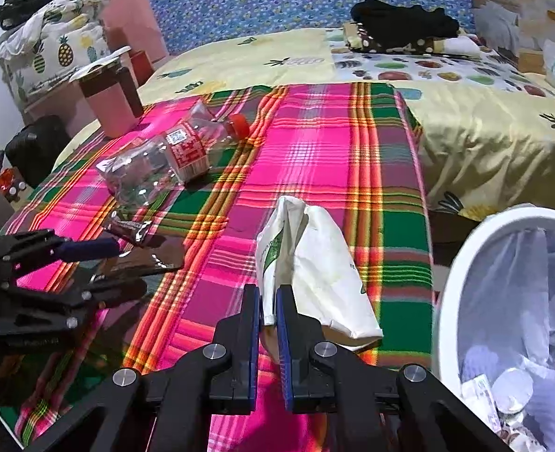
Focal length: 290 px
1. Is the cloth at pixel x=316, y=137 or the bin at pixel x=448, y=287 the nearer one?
The bin is closer to the camera.
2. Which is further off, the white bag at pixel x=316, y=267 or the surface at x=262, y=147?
I'd go with the surface at x=262, y=147.
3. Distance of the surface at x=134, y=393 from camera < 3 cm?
no
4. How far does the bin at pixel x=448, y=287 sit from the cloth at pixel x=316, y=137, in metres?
0.216 m
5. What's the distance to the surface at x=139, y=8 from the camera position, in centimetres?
Roughly 112.6 cm.
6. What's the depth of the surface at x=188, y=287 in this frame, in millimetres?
The depth is 197 mm.
